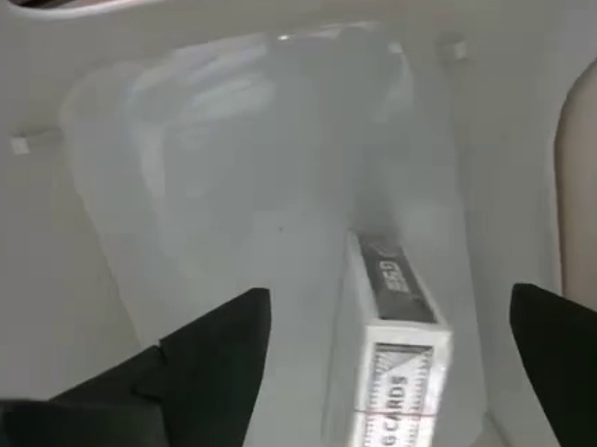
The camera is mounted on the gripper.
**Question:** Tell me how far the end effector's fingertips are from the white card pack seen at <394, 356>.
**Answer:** Approximately 2.3 cm.

